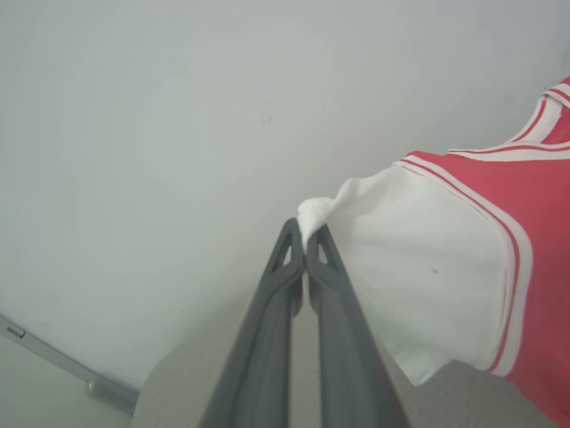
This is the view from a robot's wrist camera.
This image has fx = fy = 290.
> Depth estimate for the point at (455, 18), please. I need it in centimeters.
approx. 48.7 cm
> I need to know: is the point at (198, 125) over 25 cm from the camera? (Y/N)
Y
> Compute the norm of the vector from the point at (165, 394) to the point at (198, 125). I need it in centimeters.
approx. 44.4 cm
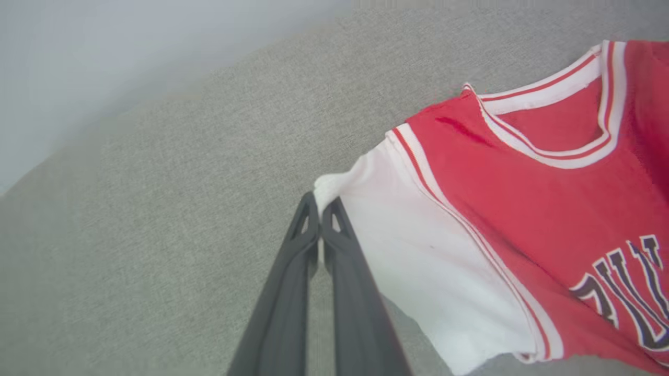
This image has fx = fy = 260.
> Depth estimate for the point at (241, 108), please. I need it in centimeters.
approx. 25.1 cm
> I need to know: is the point at (558, 254) over 37 cm from the camera? (Y/N)
N
> Compute the norm of the vector from the point at (531, 142) to the point at (220, 350). I need it in centimeters.
approx. 29.3 cm
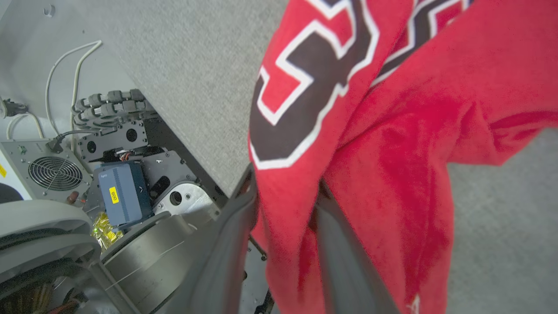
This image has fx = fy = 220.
> Depth estimate for the point at (203, 33), please. I need it in centimeters.
approx. 14.6 cm
> I need to know: is the point at (245, 25) over 20 cm from the camera? (Y/N)
N
> Compute the norm of the vector from the point at (203, 33) to the point at (512, 265). I need it in centimeters.
approx. 22.5 cm
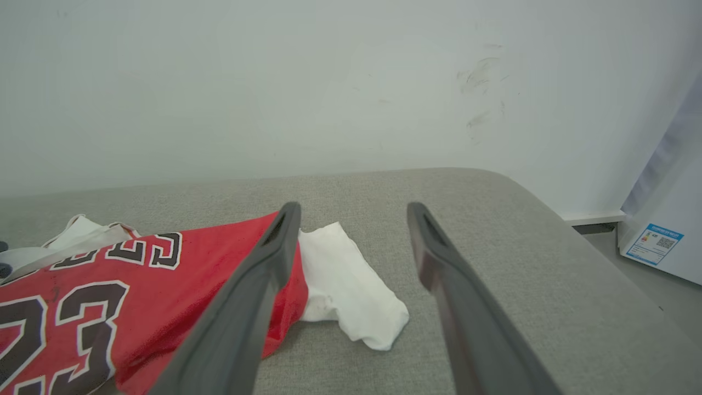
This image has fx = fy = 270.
> Depth estimate for the point at (64, 214), please. I need it in centimeters.
approx. 34.2 cm
> I need to know: is the point at (411, 48) over 100 cm from the camera? (Y/N)
N
> Compute the norm of the vector from the point at (280, 377) to the point at (224, 349). I need it in centimeters.
approx. 15.0 cm
